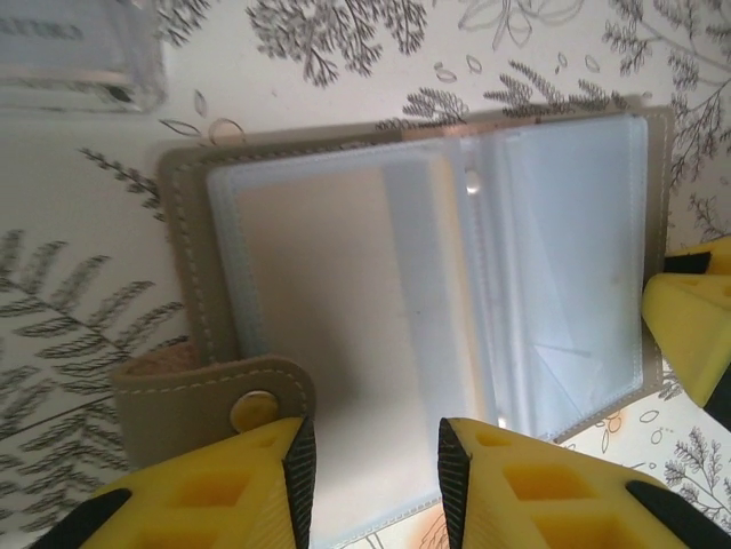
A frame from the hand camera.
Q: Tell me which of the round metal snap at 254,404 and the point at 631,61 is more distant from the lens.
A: point at 631,61
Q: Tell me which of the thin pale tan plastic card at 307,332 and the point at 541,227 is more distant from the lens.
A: point at 541,227
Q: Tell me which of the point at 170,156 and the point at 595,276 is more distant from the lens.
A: point at 595,276
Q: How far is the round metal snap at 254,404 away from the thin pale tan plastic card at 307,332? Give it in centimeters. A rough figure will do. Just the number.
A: 2
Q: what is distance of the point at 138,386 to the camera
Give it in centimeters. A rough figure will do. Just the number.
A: 8
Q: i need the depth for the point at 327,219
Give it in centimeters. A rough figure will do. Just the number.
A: 10
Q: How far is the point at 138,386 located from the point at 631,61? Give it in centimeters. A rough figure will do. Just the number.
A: 18
